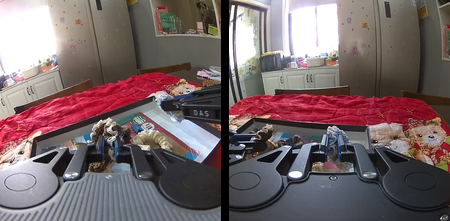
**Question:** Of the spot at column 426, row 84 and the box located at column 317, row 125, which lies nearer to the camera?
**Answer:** the box located at column 317, row 125

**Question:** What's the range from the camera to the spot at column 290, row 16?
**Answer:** 1.74 metres

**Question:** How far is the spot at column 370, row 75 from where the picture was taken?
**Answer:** 1.25 metres

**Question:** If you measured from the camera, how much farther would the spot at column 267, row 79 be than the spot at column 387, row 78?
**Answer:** 0.56 metres

